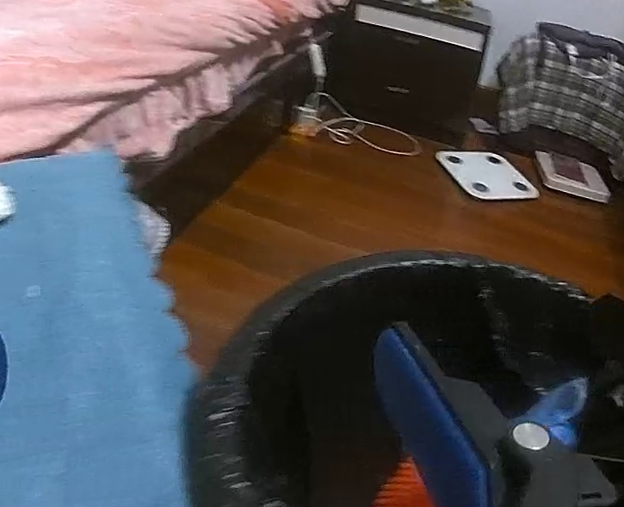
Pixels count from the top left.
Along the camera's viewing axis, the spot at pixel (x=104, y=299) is 34.2cm out.
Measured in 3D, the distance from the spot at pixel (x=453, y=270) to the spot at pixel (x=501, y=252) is 104.8cm.
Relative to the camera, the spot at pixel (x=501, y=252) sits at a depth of 137.6cm.
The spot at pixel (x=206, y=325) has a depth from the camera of 101.5cm.
